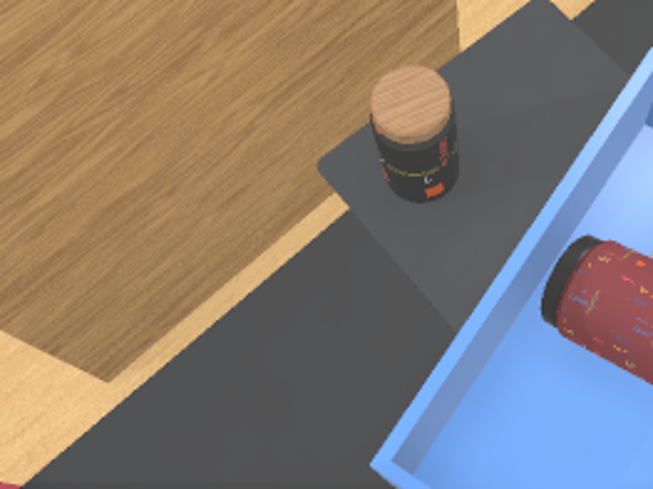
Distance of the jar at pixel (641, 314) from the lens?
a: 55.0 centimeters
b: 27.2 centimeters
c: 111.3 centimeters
a
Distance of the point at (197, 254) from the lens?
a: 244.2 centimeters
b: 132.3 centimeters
b
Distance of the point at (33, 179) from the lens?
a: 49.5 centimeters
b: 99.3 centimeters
b
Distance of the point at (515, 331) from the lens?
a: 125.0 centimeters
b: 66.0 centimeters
b
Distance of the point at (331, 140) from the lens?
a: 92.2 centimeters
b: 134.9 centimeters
b
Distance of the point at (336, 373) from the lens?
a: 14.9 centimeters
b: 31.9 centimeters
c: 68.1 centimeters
c
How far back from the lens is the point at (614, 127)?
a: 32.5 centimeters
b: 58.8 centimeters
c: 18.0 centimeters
b
